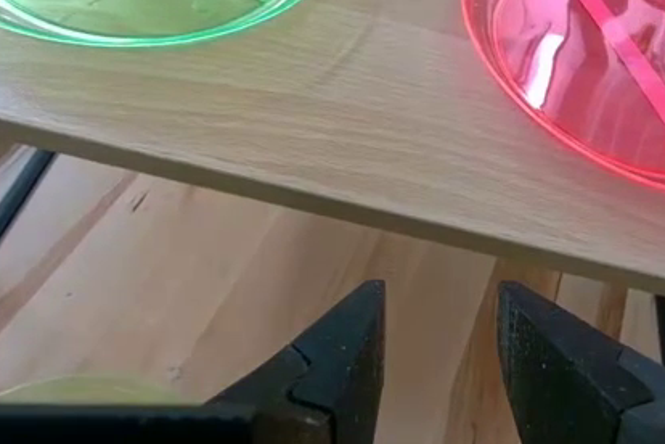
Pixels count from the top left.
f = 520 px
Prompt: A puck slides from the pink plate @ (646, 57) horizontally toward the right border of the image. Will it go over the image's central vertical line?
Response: No

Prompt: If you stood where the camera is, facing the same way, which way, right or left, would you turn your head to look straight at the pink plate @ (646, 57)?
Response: Right

